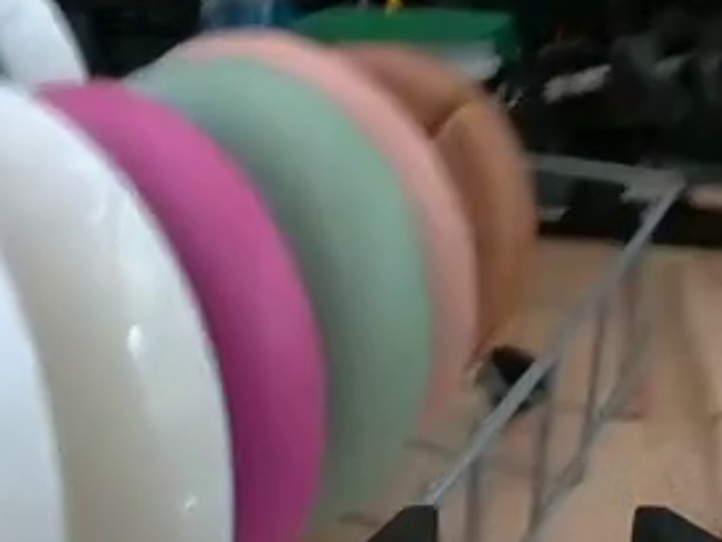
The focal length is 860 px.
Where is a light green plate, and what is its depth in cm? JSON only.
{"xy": [318, 170], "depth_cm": 30.0}
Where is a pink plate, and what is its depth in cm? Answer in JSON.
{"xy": [202, 199], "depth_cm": 24.5}
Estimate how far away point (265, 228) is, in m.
0.253
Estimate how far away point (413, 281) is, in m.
0.315
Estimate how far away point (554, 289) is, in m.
0.694
